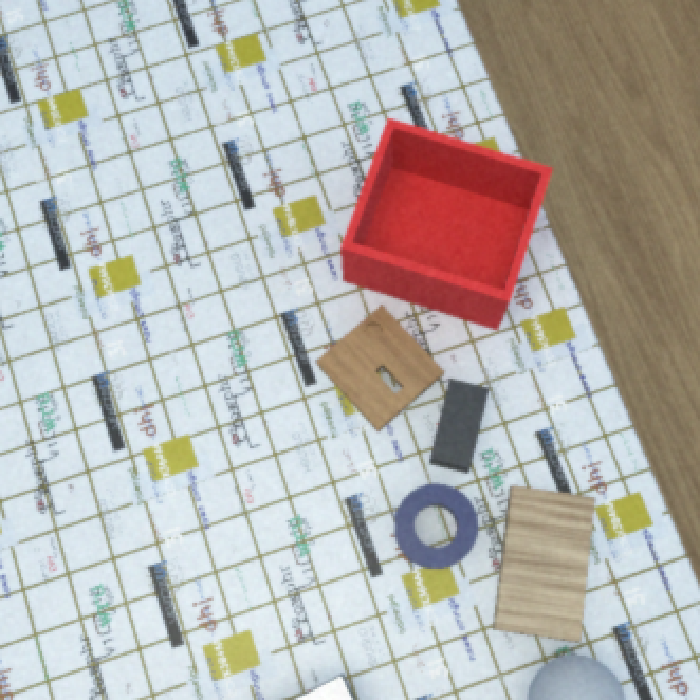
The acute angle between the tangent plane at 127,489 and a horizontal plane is 0°.
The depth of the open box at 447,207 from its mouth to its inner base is 0.067 m.
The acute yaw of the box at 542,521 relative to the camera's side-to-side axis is 81°.
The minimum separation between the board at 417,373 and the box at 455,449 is 0.007 m.
